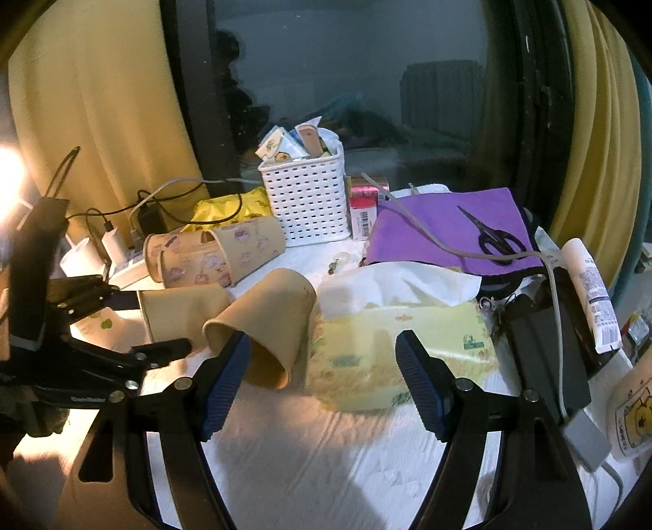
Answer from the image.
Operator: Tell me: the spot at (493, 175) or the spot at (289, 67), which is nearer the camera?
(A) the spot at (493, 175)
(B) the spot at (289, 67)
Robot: (B) the spot at (289, 67)
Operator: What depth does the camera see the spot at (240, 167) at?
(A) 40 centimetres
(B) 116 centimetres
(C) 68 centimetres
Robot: (A) 40 centimetres
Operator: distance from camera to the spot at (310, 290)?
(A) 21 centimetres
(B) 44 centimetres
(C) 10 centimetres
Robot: (A) 21 centimetres
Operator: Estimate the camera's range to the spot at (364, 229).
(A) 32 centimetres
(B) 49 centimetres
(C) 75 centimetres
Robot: (A) 32 centimetres
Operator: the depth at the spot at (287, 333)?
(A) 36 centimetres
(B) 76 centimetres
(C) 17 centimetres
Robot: (C) 17 centimetres
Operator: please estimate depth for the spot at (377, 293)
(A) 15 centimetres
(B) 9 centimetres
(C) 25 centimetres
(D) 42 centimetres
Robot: (A) 15 centimetres
